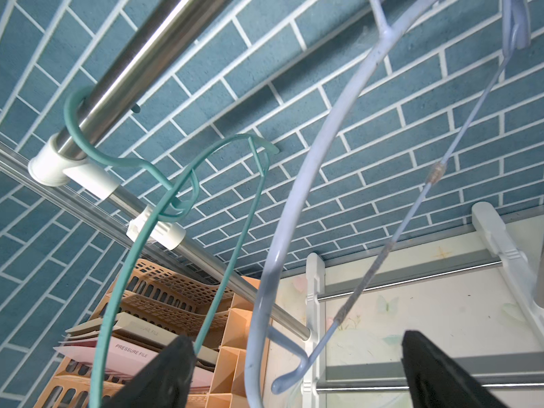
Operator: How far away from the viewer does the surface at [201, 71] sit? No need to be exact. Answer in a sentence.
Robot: The estimated depth of the surface at [201, 71] from the camera is 35cm.
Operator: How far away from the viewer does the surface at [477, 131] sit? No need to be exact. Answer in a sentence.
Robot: The estimated depth of the surface at [477, 131] from the camera is 33cm.
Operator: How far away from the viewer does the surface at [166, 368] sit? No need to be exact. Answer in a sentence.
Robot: The estimated depth of the surface at [166, 368] from the camera is 8cm.
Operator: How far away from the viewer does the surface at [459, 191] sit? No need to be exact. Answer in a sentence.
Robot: The estimated depth of the surface at [459, 191] from the camera is 40cm.
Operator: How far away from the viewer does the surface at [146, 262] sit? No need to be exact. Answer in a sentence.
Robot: The estimated depth of the surface at [146, 262] from the camera is 63cm.
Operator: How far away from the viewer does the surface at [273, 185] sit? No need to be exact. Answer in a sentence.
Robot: The estimated depth of the surface at [273, 185] from the camera is 48cm.
